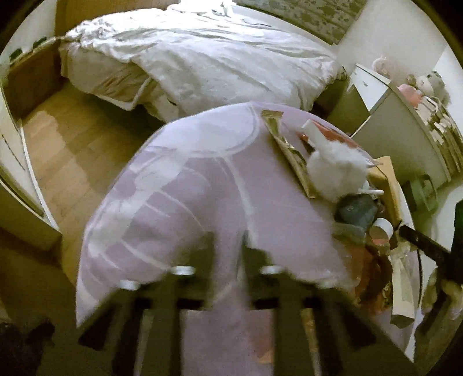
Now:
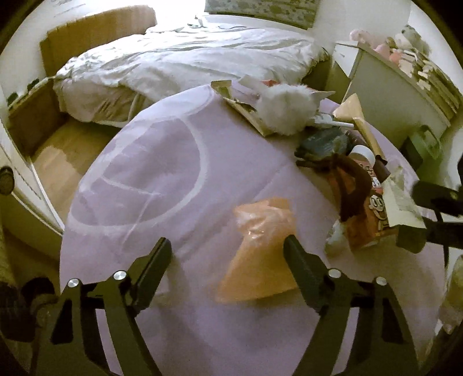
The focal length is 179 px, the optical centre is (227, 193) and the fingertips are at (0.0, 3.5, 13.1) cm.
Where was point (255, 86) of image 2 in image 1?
[315, 138]
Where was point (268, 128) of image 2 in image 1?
[315, 190]
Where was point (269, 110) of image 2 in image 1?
[323, 172]
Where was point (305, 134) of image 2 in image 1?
[344, 199]
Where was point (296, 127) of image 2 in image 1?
[342, 196]
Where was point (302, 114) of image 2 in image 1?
[353, 185]
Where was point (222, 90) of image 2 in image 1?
[271, 123]
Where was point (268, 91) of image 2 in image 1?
[329, 151]
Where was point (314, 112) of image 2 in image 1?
[361, 184]
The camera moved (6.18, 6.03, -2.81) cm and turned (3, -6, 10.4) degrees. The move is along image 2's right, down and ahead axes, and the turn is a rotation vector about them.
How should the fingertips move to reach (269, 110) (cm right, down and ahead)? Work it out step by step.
Match in image 1: (323, 172)
Lens distortion: too large to triangulate
Estimated depth ≈ 17.4 cm
Right of the camera ≈ 4.5 cm
Down from the camera ≈ -8.9 cm
From the fingertips = (right, down, depth) − fingertips = (4.5, -8.9, 17.4) − (0.0, 3.5, 13.1) = (4.5, -12.4, 4.3) cm
If I closed now, would that point be between the fingertips? no
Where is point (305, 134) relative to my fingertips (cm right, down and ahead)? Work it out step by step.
Match in image 1: (344, 199)
Lens distortion: too large to triangulate
Estimated depth ≈ 21.0 cm
Right of the camera ≈ 10.3 cm
Down from the camera ≈ -7.8 cm
From the fingertips = (right, down, depth) − fingertips = (10.3, -7.8, 21.0) − (0.0, 3.5, 13.1) = (10.3, -11.3, 7.9) cm
If I closed now, would that point be between the fingertips? no
